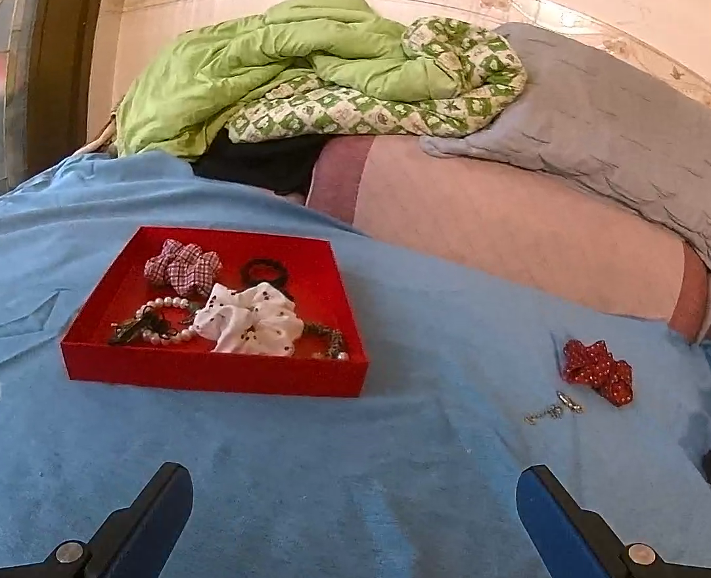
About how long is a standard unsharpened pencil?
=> About 19 centimetres
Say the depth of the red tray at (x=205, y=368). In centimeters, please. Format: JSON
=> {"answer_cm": 26.9}
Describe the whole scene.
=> An open red box holding scrunchies, a dark band and beaded jewellery sits on the left of a blue cloth. A red dotted scrunchie and a small metallic item lie to the right, outside the box. Behind them are a bunched green quilt and a grey pillow, and two dark gripper fingers show in the foreground.
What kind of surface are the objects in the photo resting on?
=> They are resting on a soft surface covered with a blue cloth.
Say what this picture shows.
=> It shows hair scrunchies and jewellery, most of them in an open red box, with two gripper fingers at the bottom edge.
